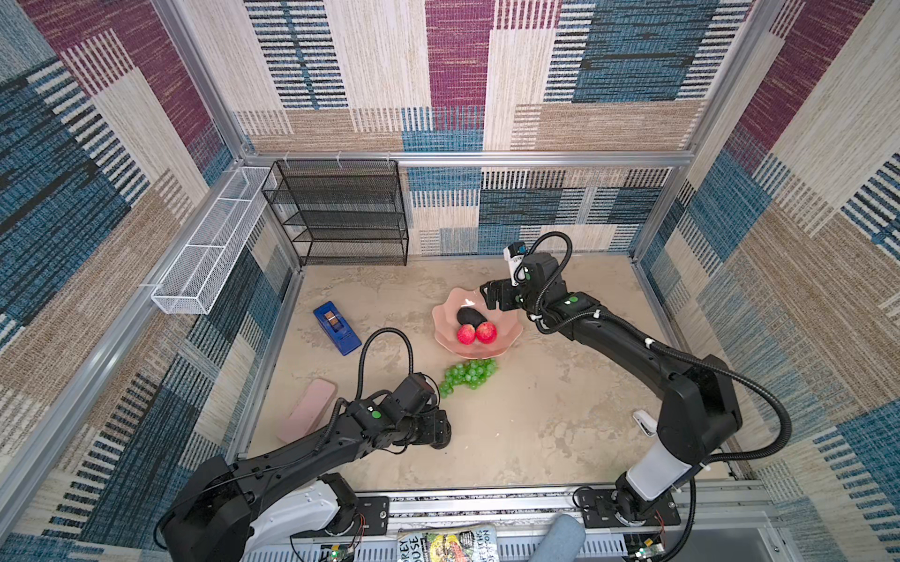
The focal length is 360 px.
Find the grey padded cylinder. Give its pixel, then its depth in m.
(564, 538), 0.696 m
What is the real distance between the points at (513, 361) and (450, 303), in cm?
24.6
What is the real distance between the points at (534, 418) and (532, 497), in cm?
17.1
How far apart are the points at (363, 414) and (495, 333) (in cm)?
48.3
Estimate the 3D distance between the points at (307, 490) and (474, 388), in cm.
42.9
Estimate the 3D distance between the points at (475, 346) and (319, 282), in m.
0.564
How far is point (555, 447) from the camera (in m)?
0.839
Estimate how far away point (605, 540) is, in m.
0.723
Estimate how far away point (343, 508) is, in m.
0.645
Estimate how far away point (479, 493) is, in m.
0.790
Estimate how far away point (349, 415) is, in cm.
58.0
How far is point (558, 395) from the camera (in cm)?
91.9
